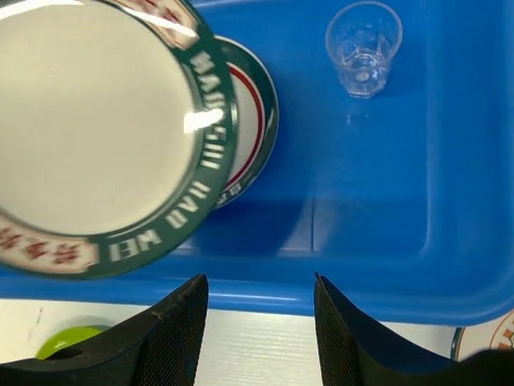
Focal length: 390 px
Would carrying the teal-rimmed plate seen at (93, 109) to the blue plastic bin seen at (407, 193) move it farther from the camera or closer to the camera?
Farther

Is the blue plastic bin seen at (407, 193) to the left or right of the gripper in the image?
Right

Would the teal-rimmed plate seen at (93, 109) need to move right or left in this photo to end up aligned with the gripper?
Right

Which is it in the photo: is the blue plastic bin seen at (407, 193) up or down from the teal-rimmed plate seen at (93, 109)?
Down

